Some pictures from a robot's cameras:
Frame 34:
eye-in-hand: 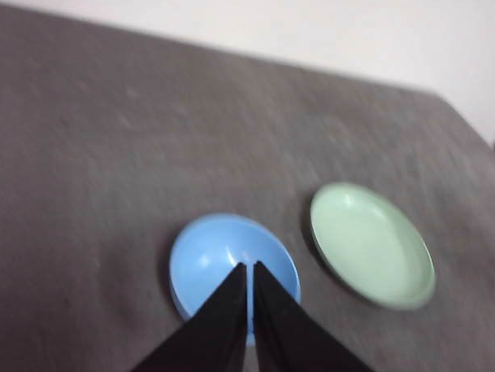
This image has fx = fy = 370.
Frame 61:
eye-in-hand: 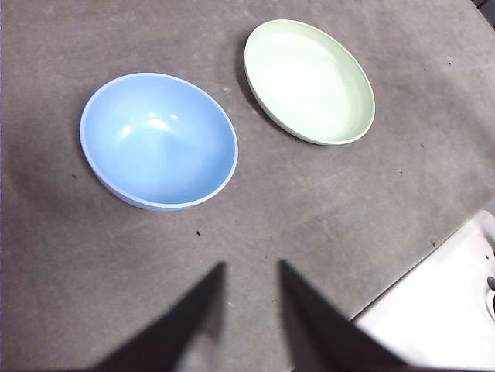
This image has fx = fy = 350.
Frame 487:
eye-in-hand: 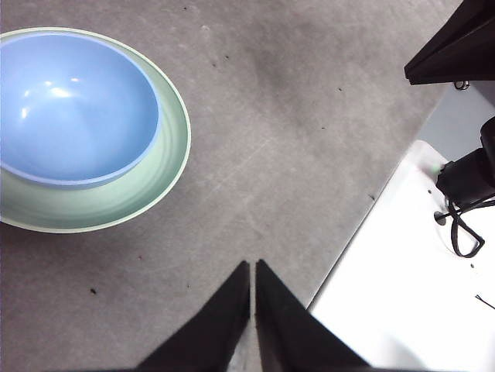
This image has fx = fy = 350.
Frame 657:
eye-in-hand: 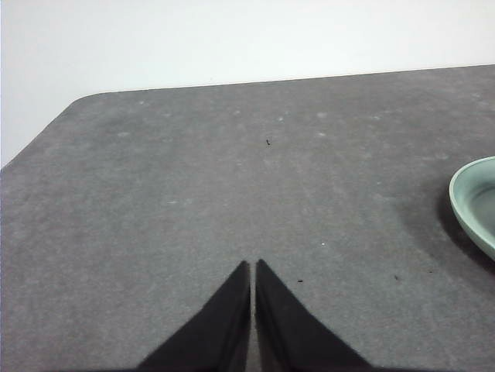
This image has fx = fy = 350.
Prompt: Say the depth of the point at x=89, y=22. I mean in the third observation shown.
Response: The camera is 37.2 centimeters from the point at x=89, y=22.

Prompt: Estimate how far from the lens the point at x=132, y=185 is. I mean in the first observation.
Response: Somewhere near 44.9 centimeters.

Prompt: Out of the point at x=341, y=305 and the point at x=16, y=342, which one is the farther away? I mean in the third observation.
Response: The point at x=341, y=305 is the more distant one.

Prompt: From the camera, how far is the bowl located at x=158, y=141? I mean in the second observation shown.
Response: It's 35.4 centimeters away.

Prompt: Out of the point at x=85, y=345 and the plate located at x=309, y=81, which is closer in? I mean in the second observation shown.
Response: The point at x=85, y=345.

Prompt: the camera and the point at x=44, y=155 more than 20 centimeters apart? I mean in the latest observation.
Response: Yes

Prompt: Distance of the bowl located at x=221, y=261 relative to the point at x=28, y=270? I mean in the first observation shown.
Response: Approximately 18.4 centimeters.

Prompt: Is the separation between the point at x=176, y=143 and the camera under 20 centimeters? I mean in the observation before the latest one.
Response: No

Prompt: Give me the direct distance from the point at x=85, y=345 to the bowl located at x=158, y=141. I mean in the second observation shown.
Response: It's about 19.0 centimeters.

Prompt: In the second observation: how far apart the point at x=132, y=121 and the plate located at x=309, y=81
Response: approx 26.2 centimeters

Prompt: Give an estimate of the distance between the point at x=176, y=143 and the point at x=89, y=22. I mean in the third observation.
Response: Approximately 18.3 centimeters.

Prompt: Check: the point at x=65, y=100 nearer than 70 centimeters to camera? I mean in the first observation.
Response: Yes

